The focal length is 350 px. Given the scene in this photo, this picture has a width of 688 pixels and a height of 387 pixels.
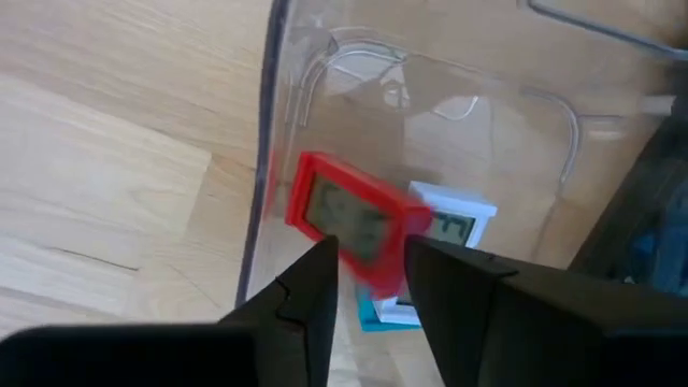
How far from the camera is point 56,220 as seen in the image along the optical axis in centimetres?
15.4

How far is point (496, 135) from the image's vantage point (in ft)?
0.568

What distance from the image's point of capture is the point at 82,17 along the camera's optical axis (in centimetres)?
13.3

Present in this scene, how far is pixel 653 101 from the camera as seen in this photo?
180mm

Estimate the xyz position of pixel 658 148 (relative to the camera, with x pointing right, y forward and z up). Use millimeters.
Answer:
(166, 182, 23)

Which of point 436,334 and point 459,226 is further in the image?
point 459,226

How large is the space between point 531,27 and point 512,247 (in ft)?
0.370

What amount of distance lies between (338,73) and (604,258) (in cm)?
18.1

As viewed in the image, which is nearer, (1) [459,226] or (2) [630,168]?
(1) [459,226]

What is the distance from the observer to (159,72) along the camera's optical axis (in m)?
0.143

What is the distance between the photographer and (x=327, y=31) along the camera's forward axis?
0.148m

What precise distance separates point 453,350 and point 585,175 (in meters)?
0.163

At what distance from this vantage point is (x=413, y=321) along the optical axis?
161mm

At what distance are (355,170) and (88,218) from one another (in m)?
0.122

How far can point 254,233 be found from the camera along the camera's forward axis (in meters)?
0.170

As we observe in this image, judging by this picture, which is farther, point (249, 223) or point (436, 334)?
point (249, 223)

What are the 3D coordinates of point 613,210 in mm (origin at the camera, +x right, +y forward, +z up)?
(153, 196, -10)

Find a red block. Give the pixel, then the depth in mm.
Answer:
(355, 215), 137 mm
